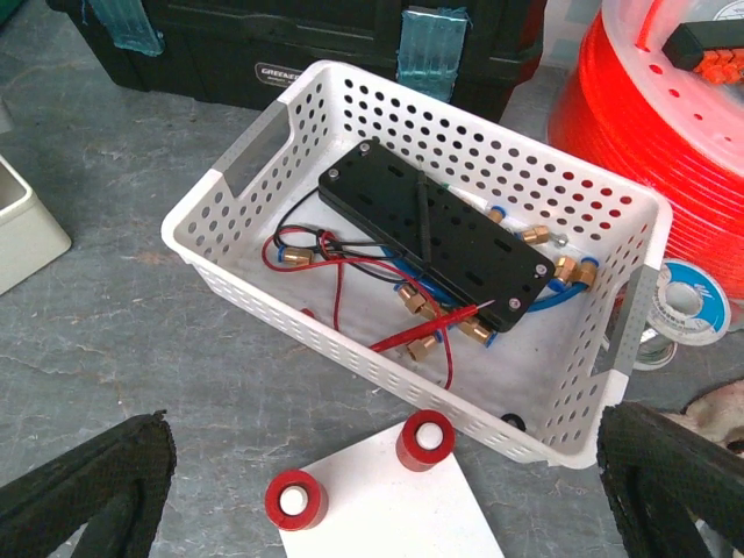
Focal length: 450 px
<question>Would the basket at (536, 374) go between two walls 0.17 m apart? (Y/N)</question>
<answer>N.</answer>
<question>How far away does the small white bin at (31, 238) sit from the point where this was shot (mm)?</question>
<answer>About 340 mm.</answer>
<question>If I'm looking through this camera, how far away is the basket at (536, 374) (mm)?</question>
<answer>About 337 mm.</answer>
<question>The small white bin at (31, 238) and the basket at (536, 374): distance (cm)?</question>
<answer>About 39.6 cm.</answer>
